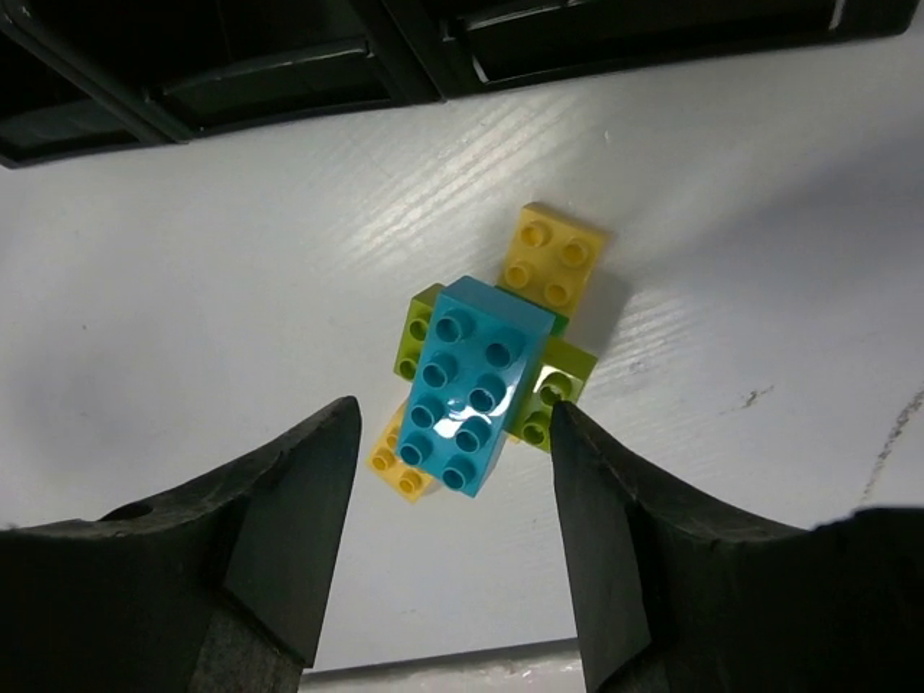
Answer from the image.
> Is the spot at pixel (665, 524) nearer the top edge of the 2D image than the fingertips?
No.
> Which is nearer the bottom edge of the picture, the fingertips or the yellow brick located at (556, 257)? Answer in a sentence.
The fingertips are closer to the bottom edge than the yellow brick located at (556, 257).
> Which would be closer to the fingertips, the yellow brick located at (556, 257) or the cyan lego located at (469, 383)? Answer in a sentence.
Looking at the yellow brick located at (556, 257) and the cyan lego located at (469, 383), the one closer to the robot's fingers is the cyan lego.
